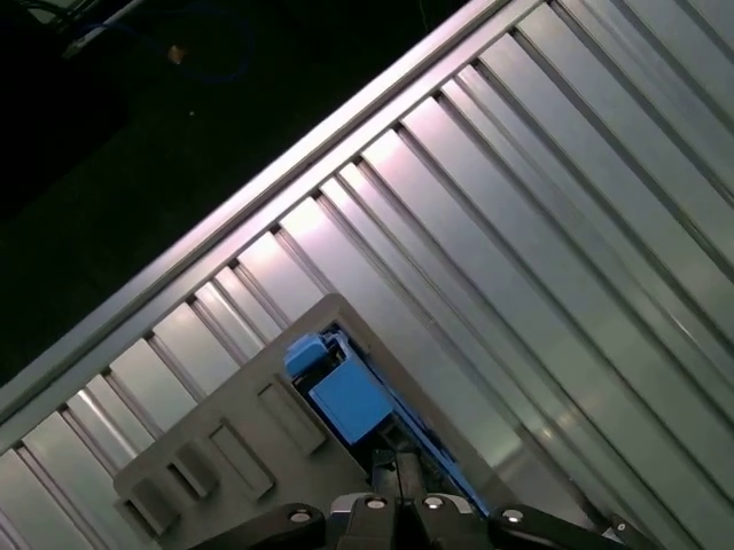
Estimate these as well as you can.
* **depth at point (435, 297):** 33 cm
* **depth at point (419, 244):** 34 cm
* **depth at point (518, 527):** 10 cm
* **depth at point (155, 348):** 33 cm
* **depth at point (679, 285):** 34 cm
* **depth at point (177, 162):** 114 cm
